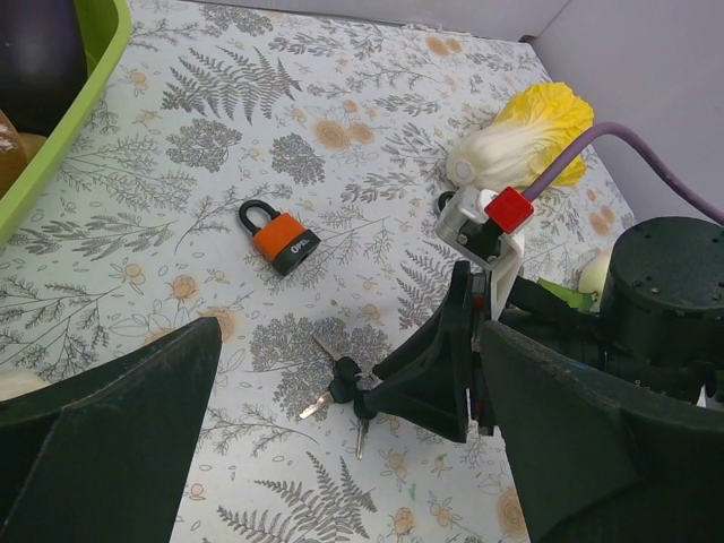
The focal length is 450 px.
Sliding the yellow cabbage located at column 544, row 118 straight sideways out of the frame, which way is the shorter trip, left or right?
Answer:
right
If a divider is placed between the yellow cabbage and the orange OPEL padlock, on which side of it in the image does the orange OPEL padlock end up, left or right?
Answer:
left
